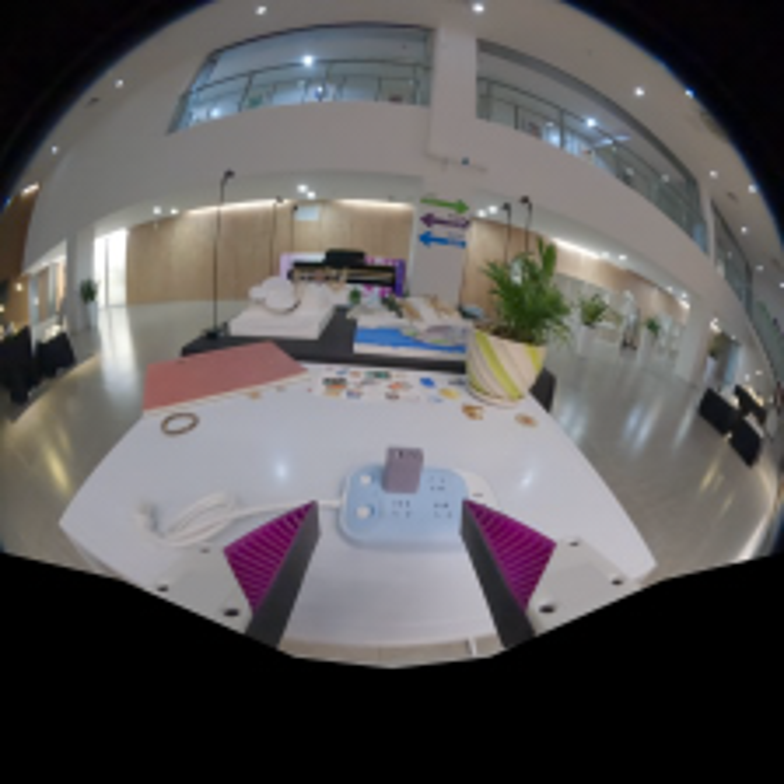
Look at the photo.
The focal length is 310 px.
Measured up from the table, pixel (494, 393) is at 31 mm.
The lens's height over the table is 275 mm.
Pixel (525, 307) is 217 mm above the table.
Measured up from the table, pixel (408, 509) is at 35 mm.
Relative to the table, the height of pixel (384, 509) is 34 mm.
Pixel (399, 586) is 0 mm above the table.
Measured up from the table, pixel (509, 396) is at 30 mm.
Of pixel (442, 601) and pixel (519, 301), pixel (442, 601) is lower.
